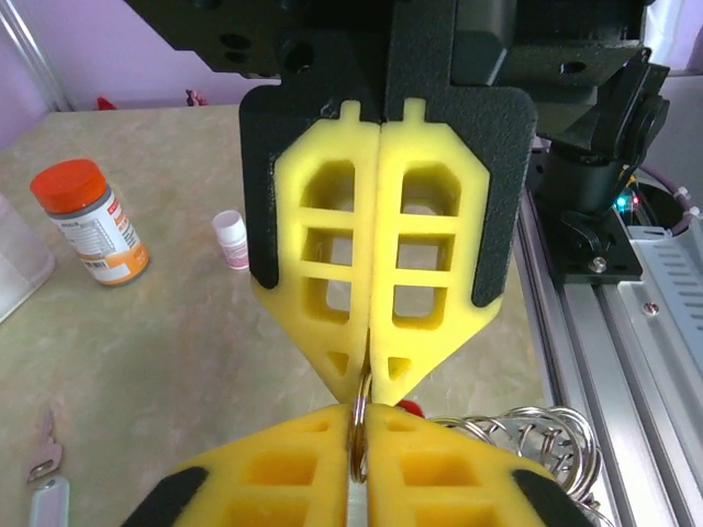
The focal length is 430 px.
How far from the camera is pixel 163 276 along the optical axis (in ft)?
1.348

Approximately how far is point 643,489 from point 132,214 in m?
0.518

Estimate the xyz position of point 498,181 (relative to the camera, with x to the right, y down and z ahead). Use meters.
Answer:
(0.027, -0.015, 0.078)

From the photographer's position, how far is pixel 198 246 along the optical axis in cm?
43.8

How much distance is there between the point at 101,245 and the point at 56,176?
2.54 inches

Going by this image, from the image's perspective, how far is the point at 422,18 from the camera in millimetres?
72

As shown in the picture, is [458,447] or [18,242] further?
[18,242]

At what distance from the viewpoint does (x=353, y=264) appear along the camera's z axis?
87mm

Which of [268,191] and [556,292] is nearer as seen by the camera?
[268,191]

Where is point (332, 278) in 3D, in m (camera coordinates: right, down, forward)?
(-0.004, 0.003, 0.088)

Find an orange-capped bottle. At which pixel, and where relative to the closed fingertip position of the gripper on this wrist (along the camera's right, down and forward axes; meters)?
[93,220], offset (-0.214, -0.065, 0.259)

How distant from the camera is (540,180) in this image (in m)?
0.407

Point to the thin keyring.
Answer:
(359,415)

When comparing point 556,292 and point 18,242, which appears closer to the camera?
point 556,292

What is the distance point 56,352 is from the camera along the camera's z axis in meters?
0.357

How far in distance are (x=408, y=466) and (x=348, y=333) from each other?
0.102ft

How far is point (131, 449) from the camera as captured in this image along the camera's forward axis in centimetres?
29.1

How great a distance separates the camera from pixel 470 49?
0.073m

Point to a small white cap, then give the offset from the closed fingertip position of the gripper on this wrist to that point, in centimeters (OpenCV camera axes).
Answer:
(231, 238), offset (-10.8, -5.1, 28.7)

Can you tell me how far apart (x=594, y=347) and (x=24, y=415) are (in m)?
0.424

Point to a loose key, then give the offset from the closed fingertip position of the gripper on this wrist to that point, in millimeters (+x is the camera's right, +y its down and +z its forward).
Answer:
(44, 456), offset (-210, 102, 196)
